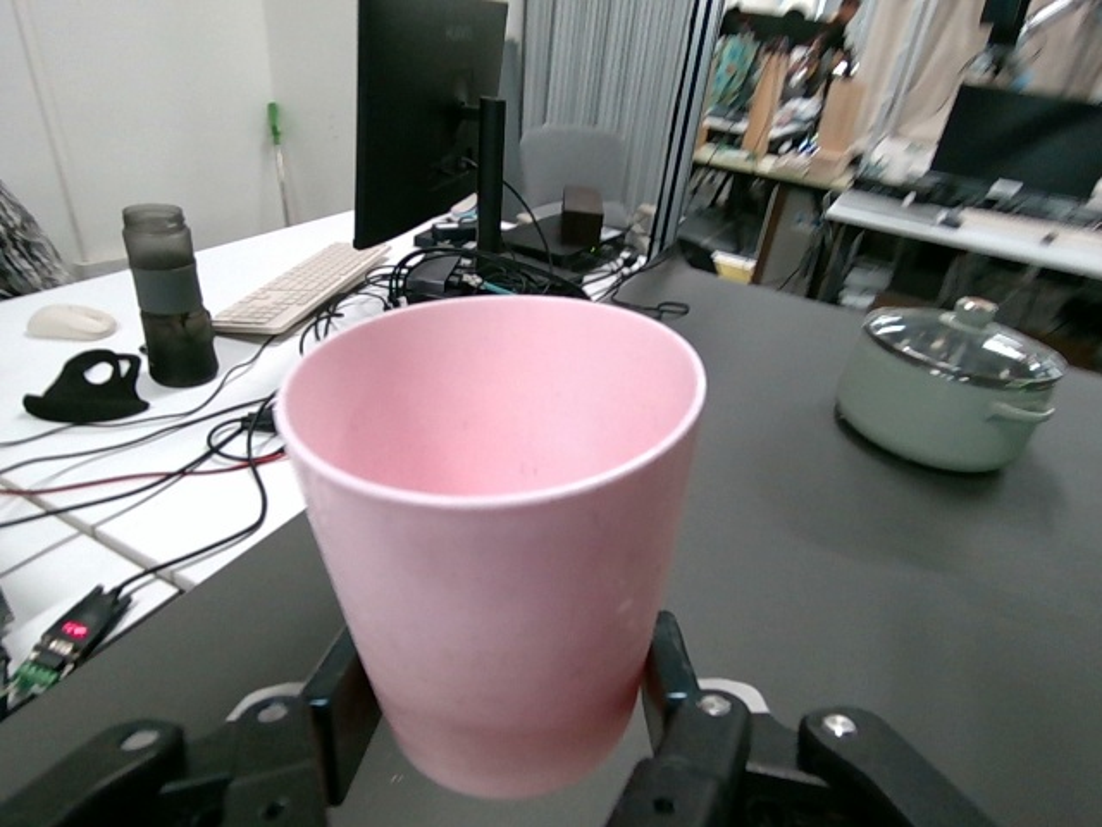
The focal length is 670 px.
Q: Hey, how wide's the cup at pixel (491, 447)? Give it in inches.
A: 2.2 inches or so.
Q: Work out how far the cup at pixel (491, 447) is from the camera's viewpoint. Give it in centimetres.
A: Looks like 14.9 centimetres.
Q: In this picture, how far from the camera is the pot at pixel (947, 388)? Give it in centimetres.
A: The camera is 77.9 centimetres from the pot at pixel (947, 388).
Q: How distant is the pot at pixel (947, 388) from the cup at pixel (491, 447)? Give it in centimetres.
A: It comes to 79.0 centimetres.
